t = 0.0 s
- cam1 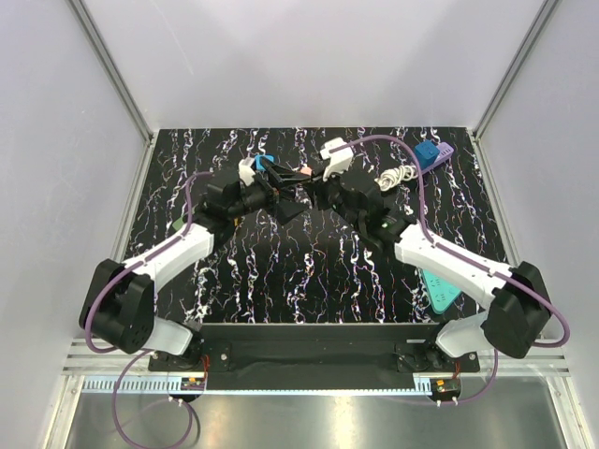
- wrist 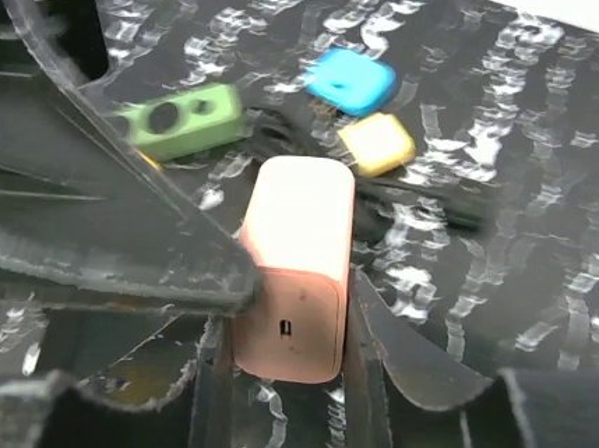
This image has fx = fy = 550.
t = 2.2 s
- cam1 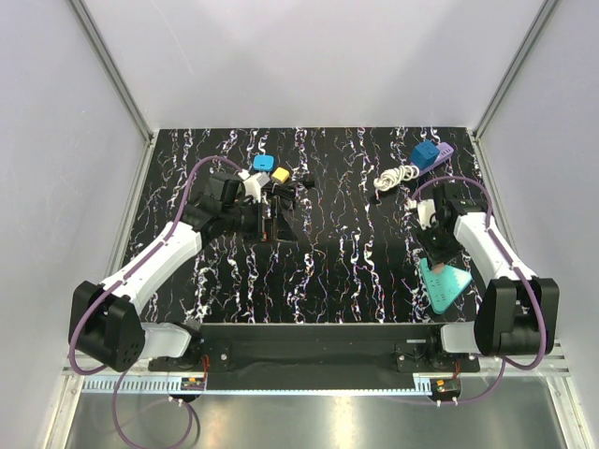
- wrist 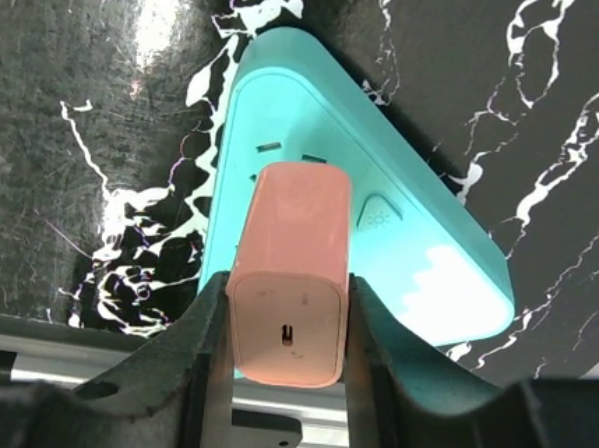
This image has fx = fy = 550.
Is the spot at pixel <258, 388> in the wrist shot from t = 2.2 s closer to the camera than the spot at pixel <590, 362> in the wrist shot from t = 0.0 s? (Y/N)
Y.
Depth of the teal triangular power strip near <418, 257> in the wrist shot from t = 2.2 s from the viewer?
About 18.6 cm.
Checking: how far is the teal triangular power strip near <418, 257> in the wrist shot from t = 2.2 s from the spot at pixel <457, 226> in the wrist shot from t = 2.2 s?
About 1.7 cm.
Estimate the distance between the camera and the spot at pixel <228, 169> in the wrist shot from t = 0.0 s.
About 48.7 cm.
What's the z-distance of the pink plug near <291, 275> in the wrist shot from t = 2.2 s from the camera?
About 11.7 cm.
